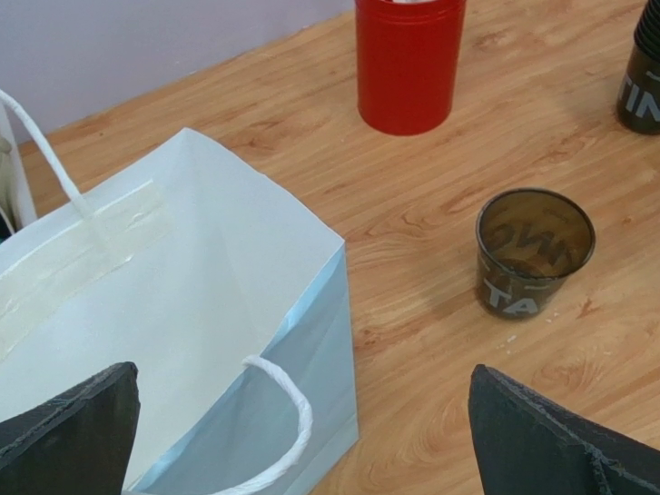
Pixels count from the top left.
(1) Turning the photo 90 degrees so its right edge becomes the bottom, would the cup be above or below the gripper?
Solution: below
(2) If this photo were flipped top-to-bottom, on which side of centre would the cup be: right or left?
Solution: right
(3) Panning which way, right or left, would be a mistake if you want the white paper bag @ (173, 277) centred in the shot?
Solution: right
